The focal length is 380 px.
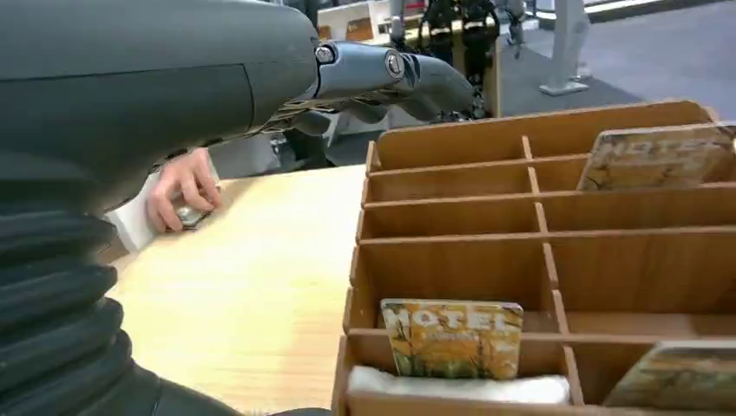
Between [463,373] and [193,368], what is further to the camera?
[193,368]

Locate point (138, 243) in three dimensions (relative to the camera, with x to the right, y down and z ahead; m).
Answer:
(-0.291, 0.035, 0.452)

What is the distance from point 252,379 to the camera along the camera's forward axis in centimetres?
25.6

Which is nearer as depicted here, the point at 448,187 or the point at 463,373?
the point at 463,373

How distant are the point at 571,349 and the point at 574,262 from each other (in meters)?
0.05

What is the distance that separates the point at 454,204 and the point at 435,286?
1.84 inches

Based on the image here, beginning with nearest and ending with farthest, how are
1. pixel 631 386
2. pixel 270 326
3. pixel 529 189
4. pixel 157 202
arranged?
pixel 631 386
pixel 529 189
pixel 270 326
pixel 157 202

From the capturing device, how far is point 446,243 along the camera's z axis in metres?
0.19

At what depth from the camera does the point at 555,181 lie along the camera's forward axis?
0.21 meters

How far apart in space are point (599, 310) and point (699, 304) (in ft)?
0.15

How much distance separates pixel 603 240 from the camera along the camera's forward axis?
0.579 ft

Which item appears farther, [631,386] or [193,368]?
[193,368]

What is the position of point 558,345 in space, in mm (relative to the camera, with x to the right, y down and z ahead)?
(74, 54, 152)

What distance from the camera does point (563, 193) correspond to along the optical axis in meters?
0.19

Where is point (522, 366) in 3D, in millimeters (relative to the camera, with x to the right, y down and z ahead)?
(63, 66, 161)

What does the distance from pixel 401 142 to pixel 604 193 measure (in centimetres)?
11.9

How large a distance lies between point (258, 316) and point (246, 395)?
0.249 ft

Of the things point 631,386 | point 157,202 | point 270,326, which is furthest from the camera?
point 157,202

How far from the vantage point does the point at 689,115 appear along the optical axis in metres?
0.20

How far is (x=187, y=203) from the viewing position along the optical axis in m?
0.49

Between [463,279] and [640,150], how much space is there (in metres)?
0.10

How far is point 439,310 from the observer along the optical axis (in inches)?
5.73

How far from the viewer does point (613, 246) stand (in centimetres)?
17.7
